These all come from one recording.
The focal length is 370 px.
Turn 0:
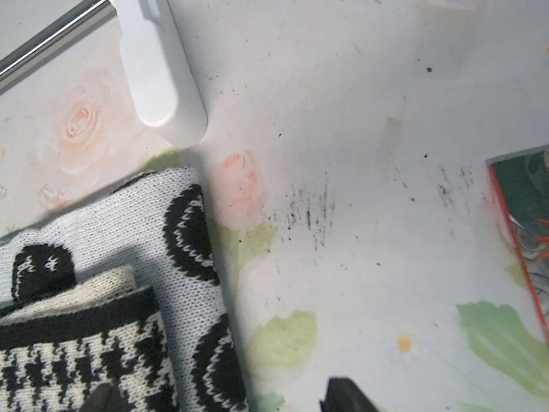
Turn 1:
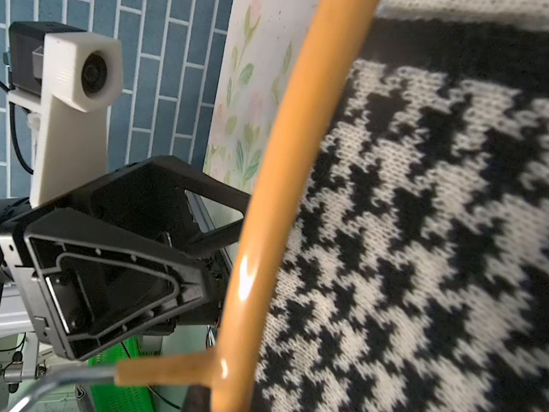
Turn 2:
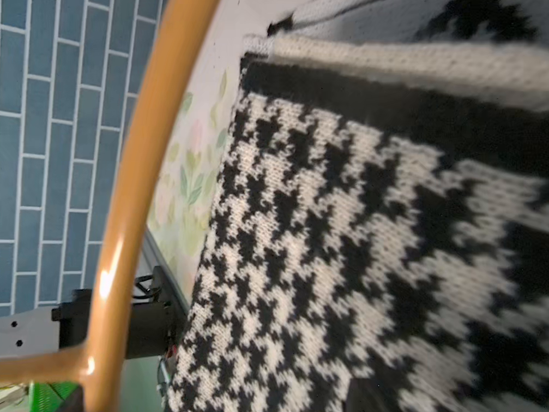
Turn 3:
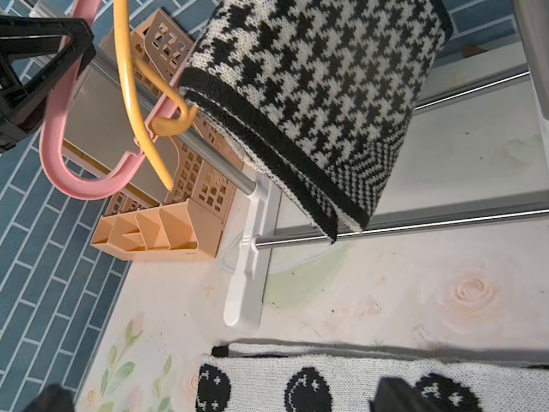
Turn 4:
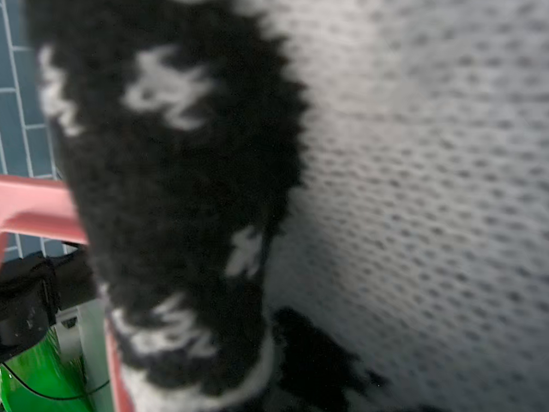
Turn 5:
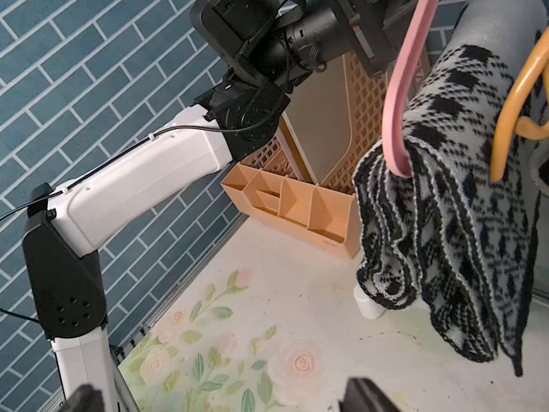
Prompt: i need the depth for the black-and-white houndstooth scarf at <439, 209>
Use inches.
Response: ~9.3 in

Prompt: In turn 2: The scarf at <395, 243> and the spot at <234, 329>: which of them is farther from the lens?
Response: the spot at <234, 329>

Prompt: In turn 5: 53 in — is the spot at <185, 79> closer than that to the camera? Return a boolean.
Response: true

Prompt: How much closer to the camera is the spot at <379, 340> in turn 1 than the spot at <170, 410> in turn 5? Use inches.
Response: 17.3 in

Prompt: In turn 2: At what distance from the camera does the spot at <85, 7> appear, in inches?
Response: ~21.0 in

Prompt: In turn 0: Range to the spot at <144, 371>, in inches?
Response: ~7.3 in

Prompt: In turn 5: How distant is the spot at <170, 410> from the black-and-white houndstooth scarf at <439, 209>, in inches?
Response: ~22.1 in

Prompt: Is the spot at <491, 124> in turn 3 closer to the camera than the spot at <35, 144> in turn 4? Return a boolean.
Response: true

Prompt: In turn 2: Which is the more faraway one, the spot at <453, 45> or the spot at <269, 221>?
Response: the spot at <269, 221>

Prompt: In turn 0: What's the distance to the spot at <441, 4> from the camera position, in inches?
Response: ~9.3 in

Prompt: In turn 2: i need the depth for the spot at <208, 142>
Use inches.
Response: ~16.0 in

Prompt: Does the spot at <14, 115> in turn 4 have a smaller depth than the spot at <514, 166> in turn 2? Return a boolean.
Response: false

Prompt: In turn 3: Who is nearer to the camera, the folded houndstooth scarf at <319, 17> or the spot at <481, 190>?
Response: the folded houndstooth scarf at <319, 17>

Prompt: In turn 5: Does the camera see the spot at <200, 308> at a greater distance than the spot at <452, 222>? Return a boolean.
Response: true

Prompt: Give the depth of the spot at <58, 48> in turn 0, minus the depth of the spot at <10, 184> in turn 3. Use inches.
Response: -14.8 in

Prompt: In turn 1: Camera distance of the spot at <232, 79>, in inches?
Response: ~20.4 in

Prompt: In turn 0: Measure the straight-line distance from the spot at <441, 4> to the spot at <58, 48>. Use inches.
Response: ~11.8 in

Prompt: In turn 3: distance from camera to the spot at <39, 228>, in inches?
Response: ~28.1 in

